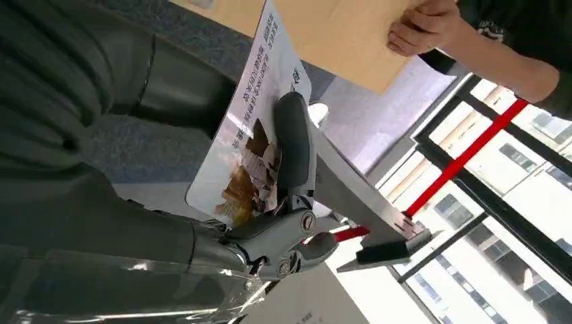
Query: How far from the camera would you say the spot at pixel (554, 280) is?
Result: The picture puts the spot at pixel (554, 280) at a depth of 2.40 m.
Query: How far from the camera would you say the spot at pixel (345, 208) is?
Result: The picture puts the spot at pixel (345, 208) at a depth of 1.23 m.
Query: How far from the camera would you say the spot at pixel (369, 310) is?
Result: The picture puts the spot at pixel (369, 310) at a depth of 2.67 m.
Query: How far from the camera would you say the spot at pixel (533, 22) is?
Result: The picture puts the spot at pixel (533, 22) at a depth of 0.74 m.
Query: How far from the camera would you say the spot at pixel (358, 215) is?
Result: The picture puts the spot at pixel (358, 215) at a depth of 1.19 m.
